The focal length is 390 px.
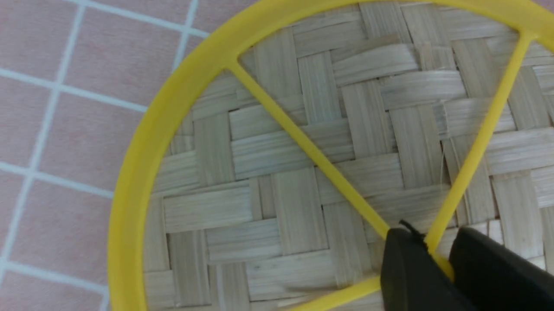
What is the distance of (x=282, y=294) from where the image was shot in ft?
0.463

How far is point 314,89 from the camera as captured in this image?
15.3 centimetres

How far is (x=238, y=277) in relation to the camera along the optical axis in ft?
0.470

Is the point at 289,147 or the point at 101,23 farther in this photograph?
the point at 101,23

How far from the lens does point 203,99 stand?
157mm

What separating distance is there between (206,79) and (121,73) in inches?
1.93

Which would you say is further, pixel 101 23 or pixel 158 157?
pixel 101 23

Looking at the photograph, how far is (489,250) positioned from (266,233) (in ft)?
0.239

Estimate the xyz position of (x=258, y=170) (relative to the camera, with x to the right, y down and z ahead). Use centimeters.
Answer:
(-0.8, 0.4, 14.9)

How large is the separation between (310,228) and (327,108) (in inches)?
1.83

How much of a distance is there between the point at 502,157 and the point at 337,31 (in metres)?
0.078

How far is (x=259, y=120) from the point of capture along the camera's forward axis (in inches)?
5.98

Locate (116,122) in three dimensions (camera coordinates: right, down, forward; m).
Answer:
(-0.074, -0.018, 0.178)

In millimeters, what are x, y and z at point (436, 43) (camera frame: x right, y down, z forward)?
(61, -46, 153)

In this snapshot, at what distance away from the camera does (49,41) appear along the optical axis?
17.9 cm

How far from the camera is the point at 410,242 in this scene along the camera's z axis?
0.345 ft

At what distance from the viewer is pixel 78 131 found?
0.584ft

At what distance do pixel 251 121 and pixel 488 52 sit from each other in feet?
0.316

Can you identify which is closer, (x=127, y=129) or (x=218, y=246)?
(x=218, y=246)

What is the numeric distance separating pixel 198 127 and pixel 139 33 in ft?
0.201

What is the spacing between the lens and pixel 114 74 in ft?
0.588
